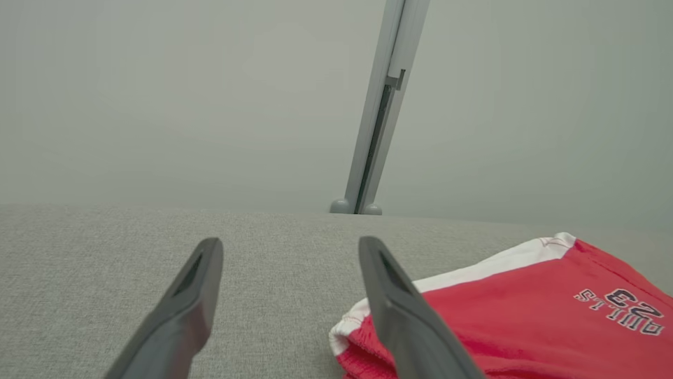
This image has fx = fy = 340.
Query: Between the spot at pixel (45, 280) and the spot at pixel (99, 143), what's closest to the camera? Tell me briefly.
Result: Should be the spot at pixel (45, 280).
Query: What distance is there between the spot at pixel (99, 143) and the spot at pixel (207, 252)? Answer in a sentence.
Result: It's about 64.7 cm.
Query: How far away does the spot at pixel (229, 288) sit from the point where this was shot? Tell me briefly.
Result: Approximately 24.3 cm.
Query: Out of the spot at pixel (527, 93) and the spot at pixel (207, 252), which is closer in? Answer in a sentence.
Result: The spot at pixel (207, 252) is closer.
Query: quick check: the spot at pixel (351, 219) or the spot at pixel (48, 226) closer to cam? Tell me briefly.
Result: Closer: the spot at pixel (48, 226)
